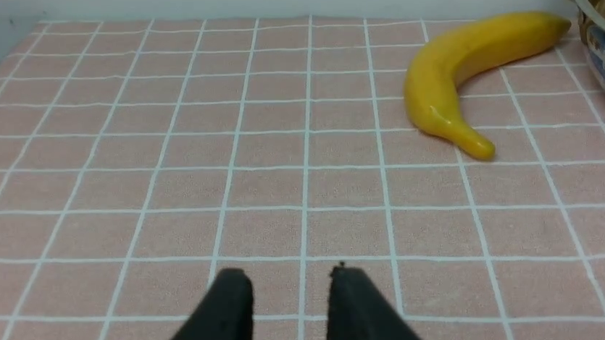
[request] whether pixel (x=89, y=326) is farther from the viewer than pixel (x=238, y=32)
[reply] no
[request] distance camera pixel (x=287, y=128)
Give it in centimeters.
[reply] roughly 40.5 cm
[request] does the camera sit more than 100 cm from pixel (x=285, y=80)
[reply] no
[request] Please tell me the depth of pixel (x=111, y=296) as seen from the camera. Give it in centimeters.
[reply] roughly 30.0 cm
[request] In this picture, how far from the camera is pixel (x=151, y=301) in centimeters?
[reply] roughly 29.8 cm
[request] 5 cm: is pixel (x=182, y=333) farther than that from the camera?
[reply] yes
